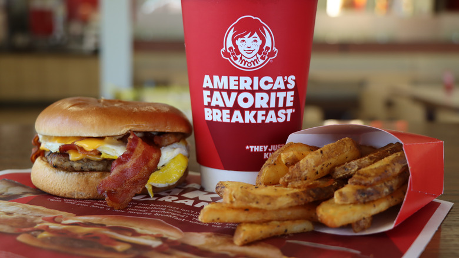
What distance is there between the top bun at x=108, y=118 and the red fry carton at x=414, y=155 (inches)? Spell it out. eight inches
Distance of the top bun at x=108, y=118 from the lens (inches)? Spell it out. nineteen inches
Verify: the sesame-free bun at x=76, y=181 has smaller depth from the camera than the red fry carton at x=414, y=155. (Y/N) N
Is it point x=218, y=131 or the french fry at x=255, y=213 that's closer to the camera? the french fry at x=255, y=213
What's the distance from my viewpoint to the carton of fries at x=334, y=184 (inches)? Spell it out. sixteen inches
please estimate depth for point x=190, y=13
Use inches. Spell it out. nineteen inches
What distance is point x=194, y=4 from the camera at (inches)? Spell it out. nineteen inches
